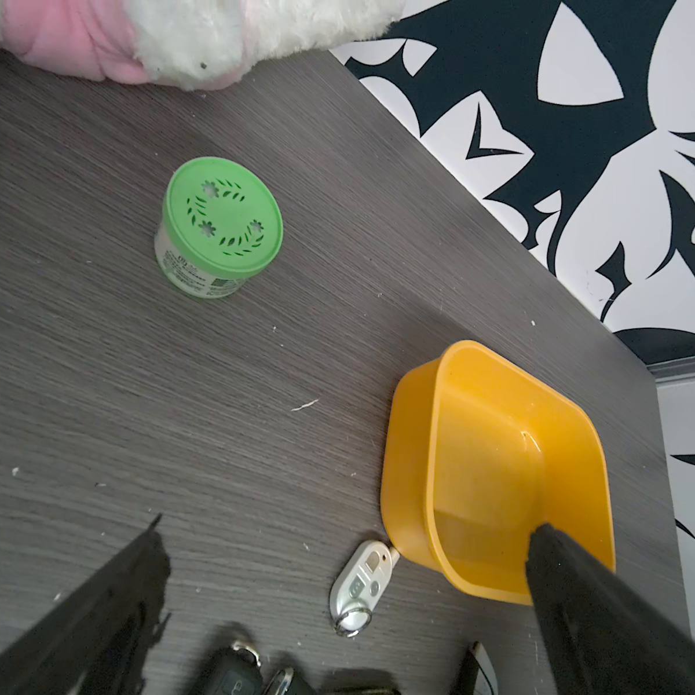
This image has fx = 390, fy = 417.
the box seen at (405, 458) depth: 0.28 m.
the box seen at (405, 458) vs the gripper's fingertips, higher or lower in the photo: Higher.
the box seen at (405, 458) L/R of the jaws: Right.
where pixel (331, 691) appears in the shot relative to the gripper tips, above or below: Below.
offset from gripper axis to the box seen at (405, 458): Right 0.04 m; down 0.11 m.
